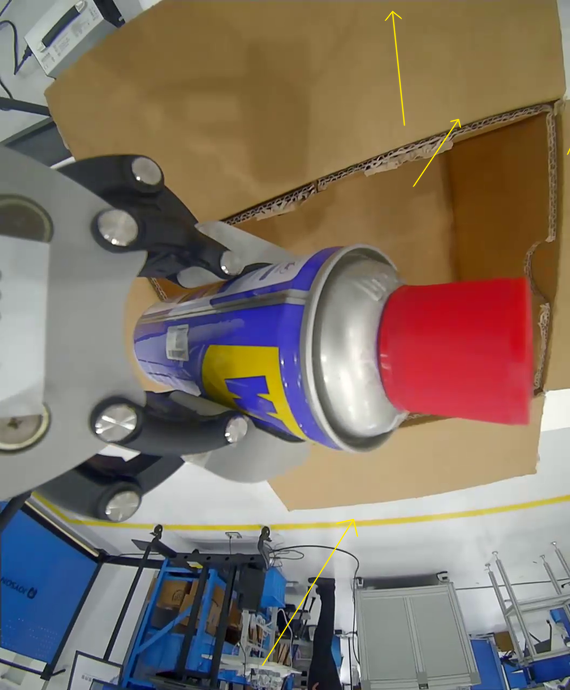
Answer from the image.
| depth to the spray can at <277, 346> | 3 in |
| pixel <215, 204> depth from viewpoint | 7 in |
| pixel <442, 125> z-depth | 6 in |
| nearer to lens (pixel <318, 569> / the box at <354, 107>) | The box at <354, 107> |
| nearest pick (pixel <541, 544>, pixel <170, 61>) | Pixel <170, 61> |
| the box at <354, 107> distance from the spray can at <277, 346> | 6 in |
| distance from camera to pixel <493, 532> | 76 in |
